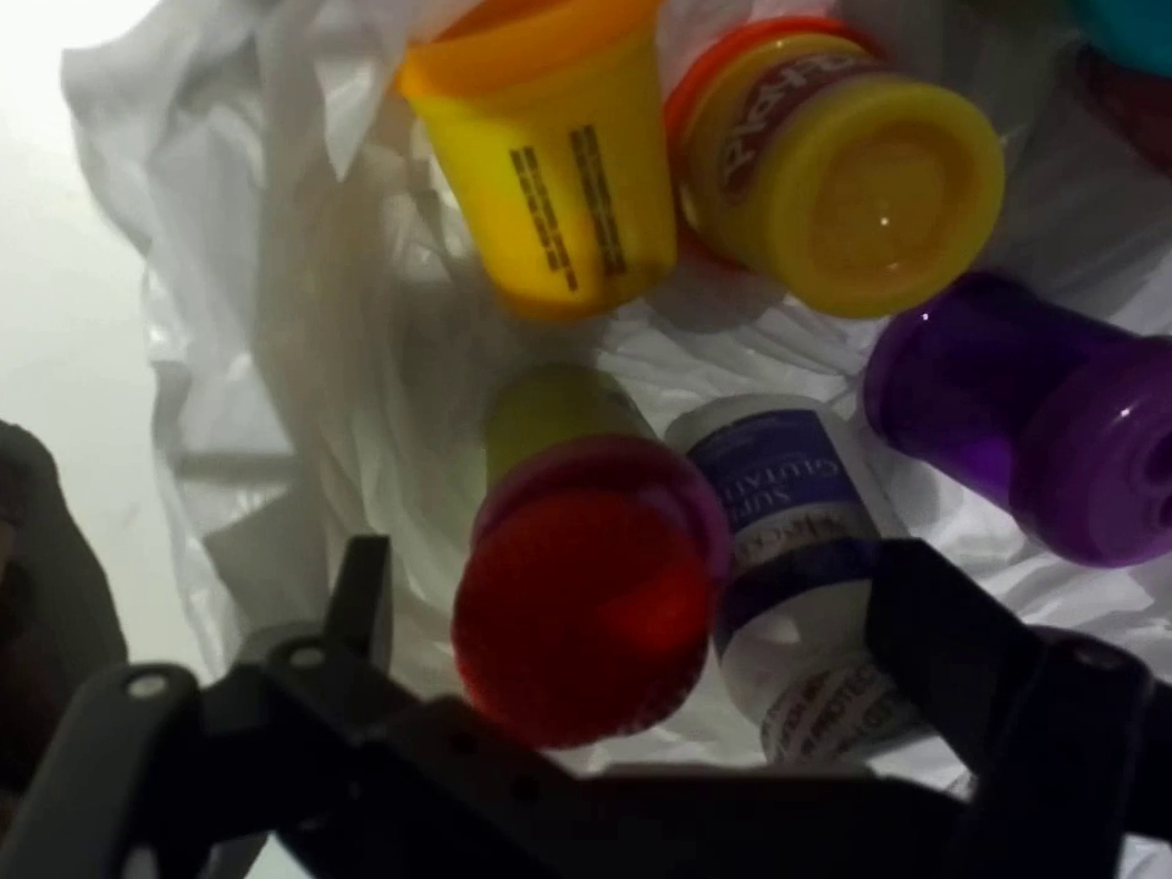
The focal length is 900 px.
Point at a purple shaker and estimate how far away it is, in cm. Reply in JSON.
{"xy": [1061, 415], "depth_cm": 16.7}
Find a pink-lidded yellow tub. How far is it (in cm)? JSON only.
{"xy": [558, 410], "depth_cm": 18.8}
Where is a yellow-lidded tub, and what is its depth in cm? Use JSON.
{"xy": [853, 183], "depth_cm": 14.5}
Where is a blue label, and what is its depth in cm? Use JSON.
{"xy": [779, 490], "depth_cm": 18.0}
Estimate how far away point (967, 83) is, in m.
0.185
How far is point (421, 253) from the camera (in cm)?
19.8
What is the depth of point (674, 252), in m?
0.174
